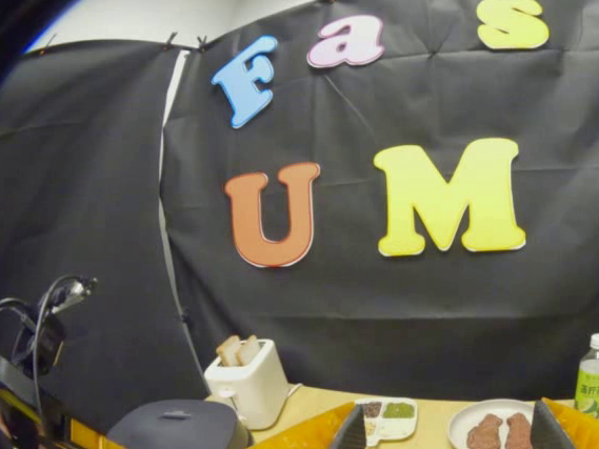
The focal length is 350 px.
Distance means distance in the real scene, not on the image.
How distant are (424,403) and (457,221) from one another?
1.595 ft

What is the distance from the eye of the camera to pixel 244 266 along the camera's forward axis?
0.979 metres

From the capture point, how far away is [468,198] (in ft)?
2.325

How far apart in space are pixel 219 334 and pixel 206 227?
1.201 ft

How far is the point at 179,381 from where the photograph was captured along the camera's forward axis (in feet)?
3.253

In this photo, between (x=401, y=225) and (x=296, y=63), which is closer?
(x=401, y=225)

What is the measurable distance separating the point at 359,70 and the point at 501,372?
0.994 m

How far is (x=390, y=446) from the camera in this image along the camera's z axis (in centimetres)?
47.9

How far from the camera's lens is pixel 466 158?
72.0 centimetres

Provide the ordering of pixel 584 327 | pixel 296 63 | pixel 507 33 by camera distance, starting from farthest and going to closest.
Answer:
pixel 296 63, pixel 507 33, pixel 584 327

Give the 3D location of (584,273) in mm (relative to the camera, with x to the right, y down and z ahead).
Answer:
(615, 108, 536)

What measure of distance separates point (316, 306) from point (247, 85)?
80.1cm

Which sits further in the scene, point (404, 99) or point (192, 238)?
point (192, 238)

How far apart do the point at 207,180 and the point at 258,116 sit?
0.849 feet

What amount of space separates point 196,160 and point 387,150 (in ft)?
1.951

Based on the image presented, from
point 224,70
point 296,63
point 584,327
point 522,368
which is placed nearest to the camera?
point 584,327

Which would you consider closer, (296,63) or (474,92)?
(474,92)

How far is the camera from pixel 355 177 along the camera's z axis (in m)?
0.848

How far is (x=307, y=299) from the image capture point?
0.888m

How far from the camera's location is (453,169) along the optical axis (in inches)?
28.90

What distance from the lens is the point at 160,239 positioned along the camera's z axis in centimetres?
102.0

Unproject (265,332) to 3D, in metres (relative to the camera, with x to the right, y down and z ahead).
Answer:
(-0.116, 0.346, 0.952)

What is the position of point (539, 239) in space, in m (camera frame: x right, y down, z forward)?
(0.522, 0.023, 0.606)
